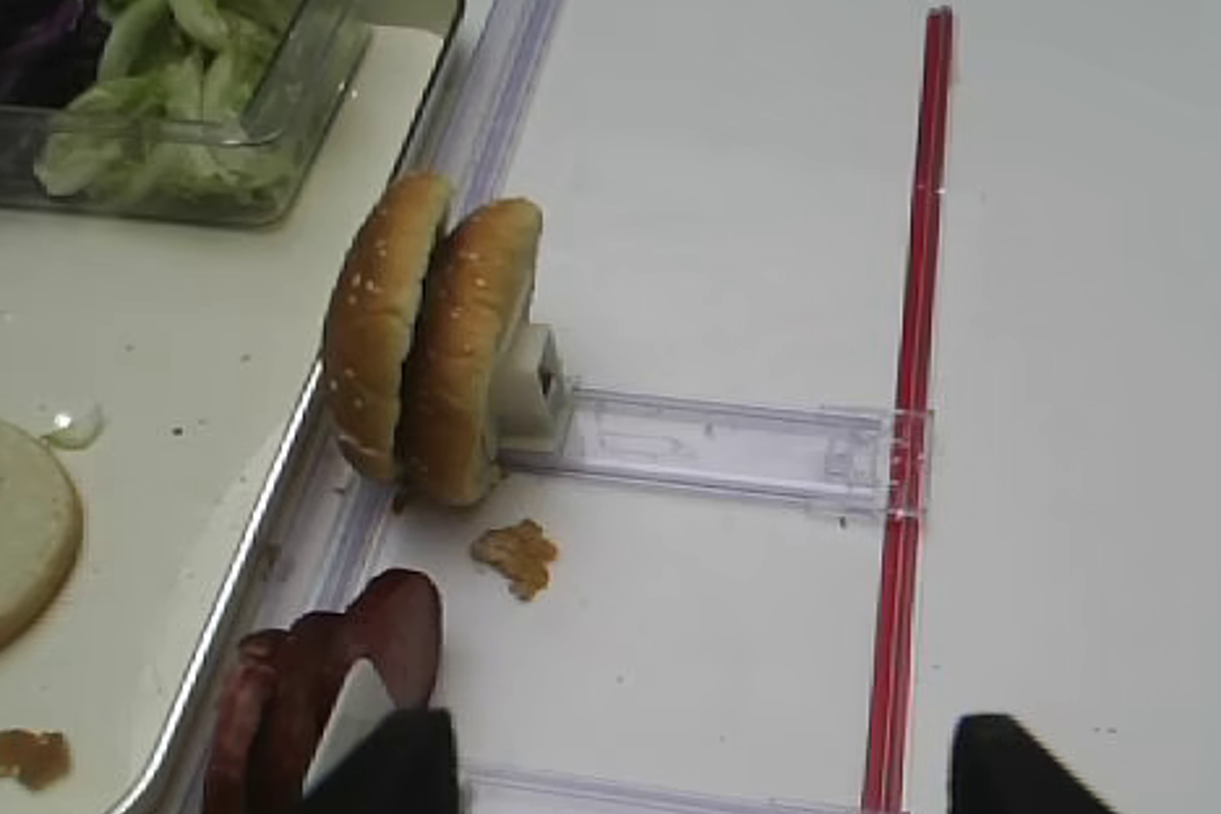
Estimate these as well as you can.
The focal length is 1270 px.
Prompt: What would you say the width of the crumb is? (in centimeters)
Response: 2.5 centimeters.

